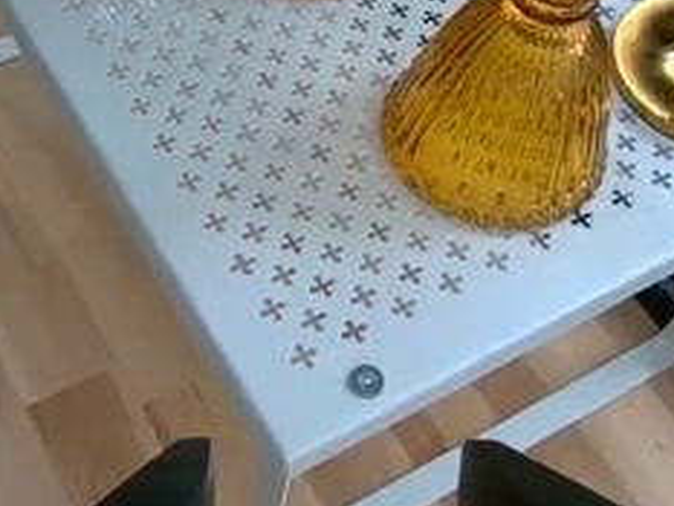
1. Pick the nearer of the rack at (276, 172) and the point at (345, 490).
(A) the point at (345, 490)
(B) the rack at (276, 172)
B
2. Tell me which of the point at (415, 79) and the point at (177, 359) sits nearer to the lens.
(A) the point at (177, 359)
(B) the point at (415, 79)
B
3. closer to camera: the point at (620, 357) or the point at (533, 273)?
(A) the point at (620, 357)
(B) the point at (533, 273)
B
